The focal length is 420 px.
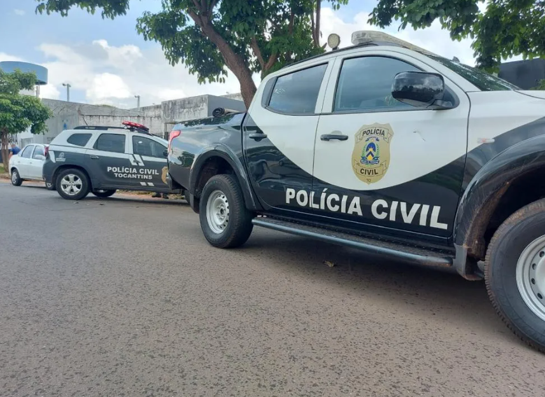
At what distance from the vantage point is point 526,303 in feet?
8.17

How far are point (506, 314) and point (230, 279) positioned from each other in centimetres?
219

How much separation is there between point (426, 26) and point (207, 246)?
486cm

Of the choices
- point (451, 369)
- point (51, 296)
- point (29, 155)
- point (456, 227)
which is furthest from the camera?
point (29, 155)

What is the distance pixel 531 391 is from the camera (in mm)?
2084

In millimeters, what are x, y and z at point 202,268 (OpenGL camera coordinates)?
(-684, -690, -4129)

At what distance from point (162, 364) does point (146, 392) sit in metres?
0.25

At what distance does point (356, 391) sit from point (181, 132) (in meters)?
4.25

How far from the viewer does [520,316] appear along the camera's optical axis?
8.16 ft

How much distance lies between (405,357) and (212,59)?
387 inches

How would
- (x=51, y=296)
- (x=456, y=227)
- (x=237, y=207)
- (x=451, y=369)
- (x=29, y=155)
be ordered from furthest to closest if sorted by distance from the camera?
(x=29, y=155), (x=237, y=207), (x=51, y=296), (x=456, y=227), (x=451, y=369)

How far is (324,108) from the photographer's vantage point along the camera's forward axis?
380cm

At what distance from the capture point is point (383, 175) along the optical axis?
10.5 feet

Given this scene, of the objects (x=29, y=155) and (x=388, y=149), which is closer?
(x=388, y=149)

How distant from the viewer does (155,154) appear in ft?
32.6

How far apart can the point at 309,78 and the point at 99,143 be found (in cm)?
736

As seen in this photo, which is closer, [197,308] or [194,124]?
[197,308]

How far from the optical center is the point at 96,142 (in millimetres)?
10000

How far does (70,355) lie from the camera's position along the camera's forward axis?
237 centimetres

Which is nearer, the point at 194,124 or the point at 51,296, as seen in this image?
the point at 51,296

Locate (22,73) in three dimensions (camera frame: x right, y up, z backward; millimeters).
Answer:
(-13779, 6898, -23203)

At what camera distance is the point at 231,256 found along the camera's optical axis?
4.64 meters

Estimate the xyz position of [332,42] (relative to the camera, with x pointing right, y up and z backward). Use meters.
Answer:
(0.68, 1.76, -4.75)
